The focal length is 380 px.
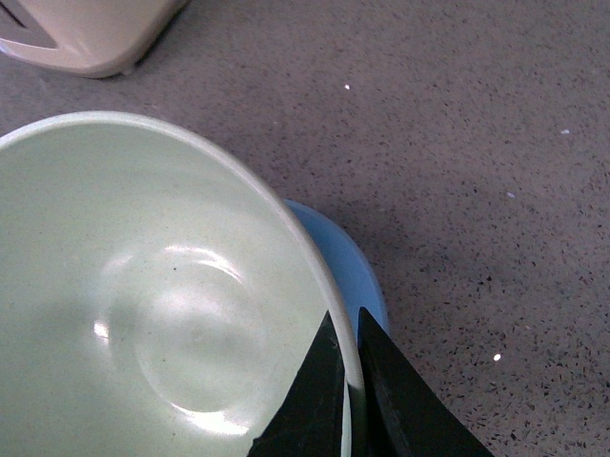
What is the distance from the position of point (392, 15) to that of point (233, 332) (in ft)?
0.924

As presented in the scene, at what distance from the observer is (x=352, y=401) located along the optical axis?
76 mm

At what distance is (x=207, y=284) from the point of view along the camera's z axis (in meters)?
0.137

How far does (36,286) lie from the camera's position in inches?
5.29

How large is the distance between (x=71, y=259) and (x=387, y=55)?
0.831ft

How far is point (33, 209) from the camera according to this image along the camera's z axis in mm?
122

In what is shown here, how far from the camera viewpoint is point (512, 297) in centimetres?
20.6

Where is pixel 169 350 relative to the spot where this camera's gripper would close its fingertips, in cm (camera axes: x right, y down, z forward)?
(-5.8, 2.1, 4.0)

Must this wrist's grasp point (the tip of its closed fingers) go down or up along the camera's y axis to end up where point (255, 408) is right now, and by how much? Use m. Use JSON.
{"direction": "down", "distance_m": 0.039}

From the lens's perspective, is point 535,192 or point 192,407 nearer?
point 192,407

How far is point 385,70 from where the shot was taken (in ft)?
0.916

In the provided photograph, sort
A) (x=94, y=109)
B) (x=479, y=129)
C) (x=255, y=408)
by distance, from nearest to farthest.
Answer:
1. (x=255, y=408)
2. (x=479, y=129)
3. (x=94, y=109)

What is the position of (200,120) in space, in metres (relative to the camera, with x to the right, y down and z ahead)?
(-0.080, -0.087, 0.290)

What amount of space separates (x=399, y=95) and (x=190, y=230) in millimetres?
198

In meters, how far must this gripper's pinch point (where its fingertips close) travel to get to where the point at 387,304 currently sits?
0.123

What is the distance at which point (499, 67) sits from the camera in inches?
10.41

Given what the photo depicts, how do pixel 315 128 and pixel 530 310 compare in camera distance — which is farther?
pixel 315 128

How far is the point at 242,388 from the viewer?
134 mm

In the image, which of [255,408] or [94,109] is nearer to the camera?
[255,408]

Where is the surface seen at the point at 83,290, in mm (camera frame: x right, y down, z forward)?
(-83, 22, 141)

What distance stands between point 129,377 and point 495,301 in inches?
7.21

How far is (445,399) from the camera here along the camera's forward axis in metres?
0.194

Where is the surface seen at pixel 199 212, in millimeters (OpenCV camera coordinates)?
(-35, -7, 127)

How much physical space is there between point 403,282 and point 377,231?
1.37 inches

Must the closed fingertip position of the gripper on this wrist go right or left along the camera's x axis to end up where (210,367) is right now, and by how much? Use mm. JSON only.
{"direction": "left", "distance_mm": 42}

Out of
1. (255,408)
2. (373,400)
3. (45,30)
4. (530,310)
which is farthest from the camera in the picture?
(45,30)

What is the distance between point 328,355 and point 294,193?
0.598ft
